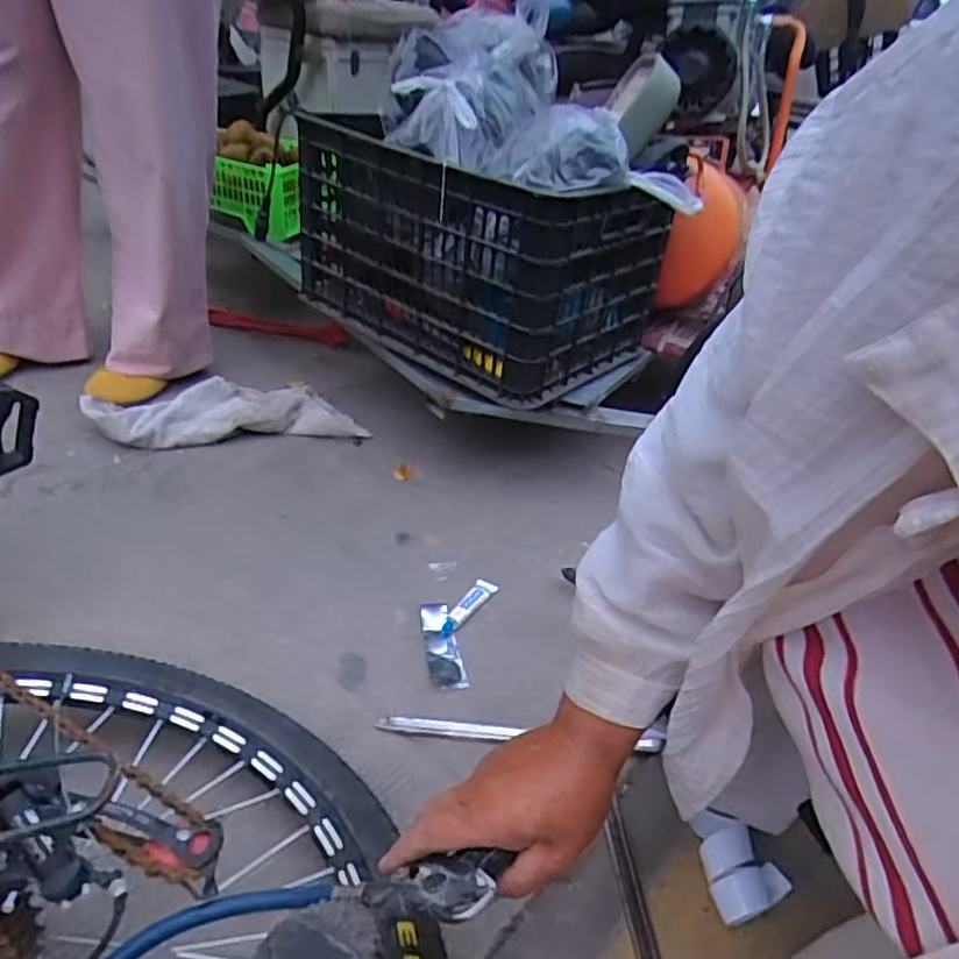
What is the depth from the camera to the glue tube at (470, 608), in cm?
81.8
